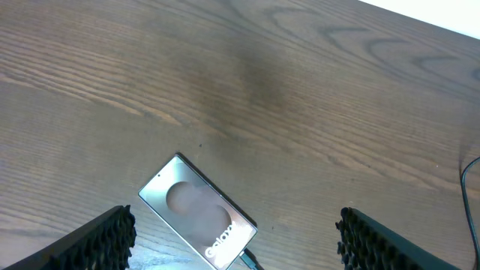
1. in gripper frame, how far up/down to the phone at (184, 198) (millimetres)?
161 down
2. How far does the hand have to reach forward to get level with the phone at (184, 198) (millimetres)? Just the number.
201
